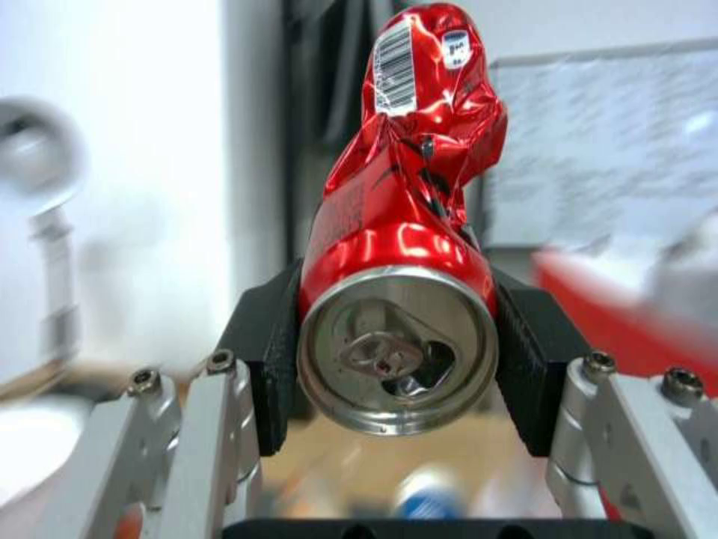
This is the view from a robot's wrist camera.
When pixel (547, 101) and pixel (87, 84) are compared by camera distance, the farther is pixel (547, 101).
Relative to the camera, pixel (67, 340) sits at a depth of 72.3 centimeters.
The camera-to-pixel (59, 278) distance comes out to 77.0 centimeters.
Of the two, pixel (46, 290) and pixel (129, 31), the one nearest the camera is pixel (129, 31).
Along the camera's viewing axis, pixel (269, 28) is 90.2 centimeters out.
